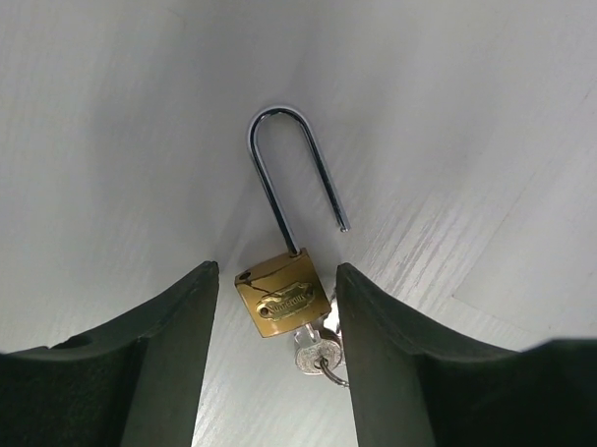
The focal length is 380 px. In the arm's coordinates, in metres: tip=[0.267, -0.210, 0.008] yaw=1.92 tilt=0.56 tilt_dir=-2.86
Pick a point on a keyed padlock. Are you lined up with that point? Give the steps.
Keyed padlock: at (280, 291)
Spot straight below the gripper: (274, 273)
Error right in the image ≈ 0.002 m
Error up in the image ≈ -0.003 m
Image right, in the arm's axes = (cos(yaw), sin(yaw)) = (cos(1.92), sin(1.92)) = (-0.342, 0.940)
Image up, in the arm's axes = (-sin(yaw), cos(yaw)) = (-0.940, -0.342)
Move = error right * image right + error up * image up = 0.002 * (-0.342, 0.940) + (-0.003) * (-0.940, -0.342) = (0.002, 0.003) m
Target = tip + move = (0.267, -0.210) + (0.002, 0.003) = (0.269, -0.207) m
Length of the move = sqrt(0.002^2 + 0.003^2) = 0.004 m
Lined up (within 0.02 m)? 0.004 < 0.02, so yes
